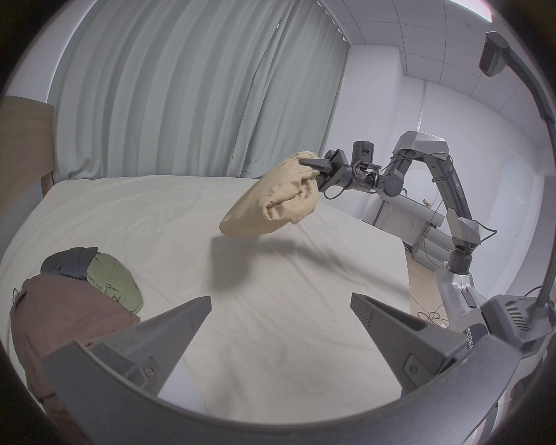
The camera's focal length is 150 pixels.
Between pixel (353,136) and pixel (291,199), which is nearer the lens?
pixel (291,199)
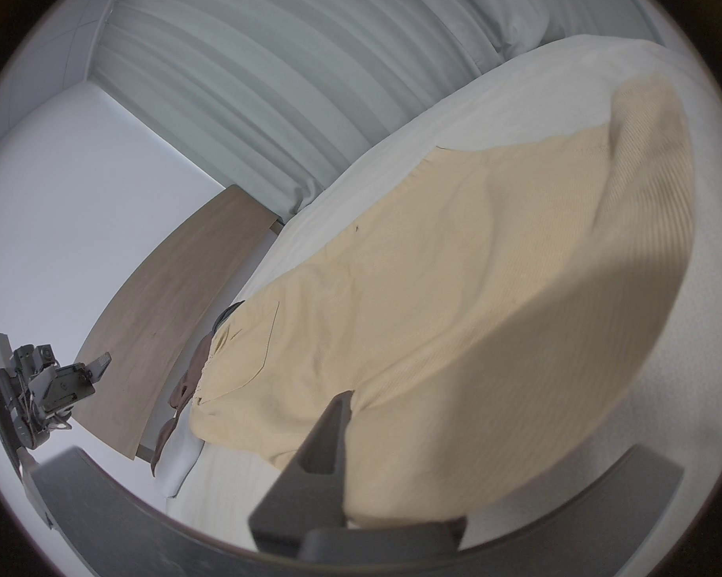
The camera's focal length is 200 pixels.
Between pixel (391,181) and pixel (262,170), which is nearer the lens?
pixel (391,181)
